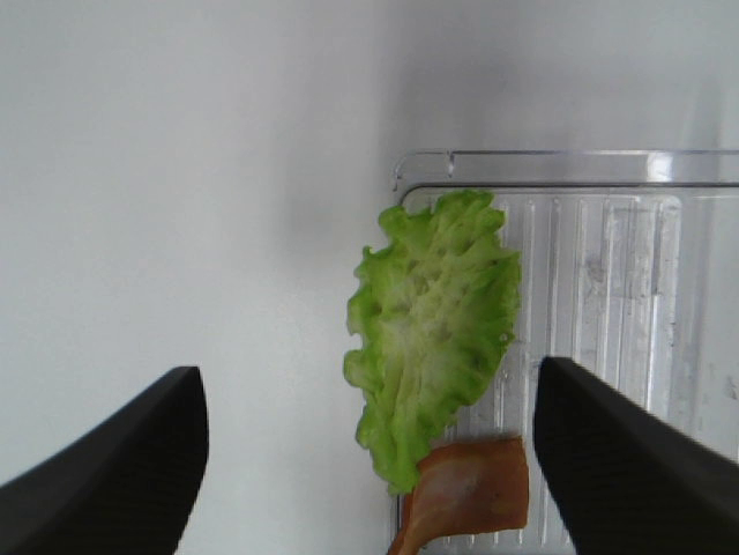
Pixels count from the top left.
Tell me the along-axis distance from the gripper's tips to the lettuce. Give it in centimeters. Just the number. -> 9.5
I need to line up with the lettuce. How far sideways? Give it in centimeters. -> 2.7 right
